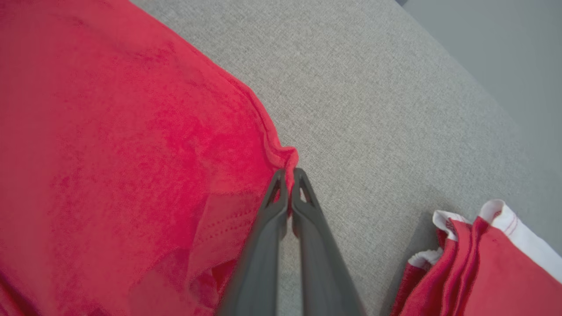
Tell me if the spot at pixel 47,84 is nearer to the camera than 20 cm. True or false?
True.
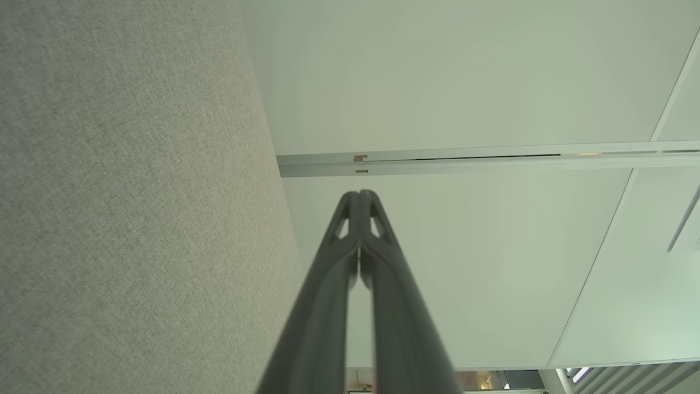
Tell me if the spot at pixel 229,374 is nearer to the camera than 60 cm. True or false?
True.
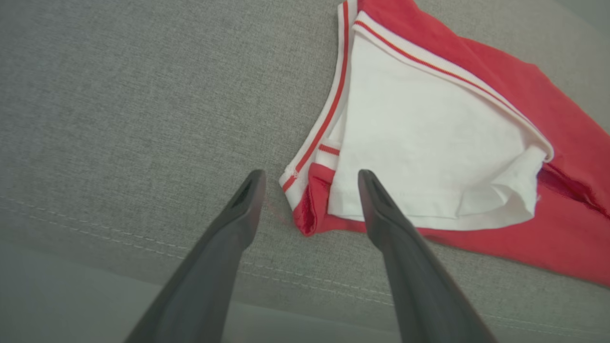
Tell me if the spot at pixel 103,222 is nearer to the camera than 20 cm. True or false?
True.
